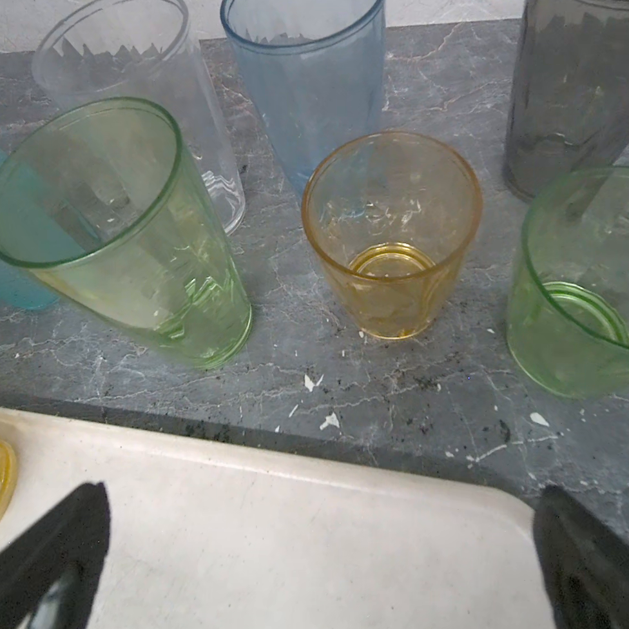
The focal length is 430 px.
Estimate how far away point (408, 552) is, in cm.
20.6
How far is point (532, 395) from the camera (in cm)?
23.6
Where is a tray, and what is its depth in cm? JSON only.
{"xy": [263, 544], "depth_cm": 21.8}
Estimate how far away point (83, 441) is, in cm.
25.8
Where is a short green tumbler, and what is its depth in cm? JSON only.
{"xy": [96, 205], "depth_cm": 21.2}
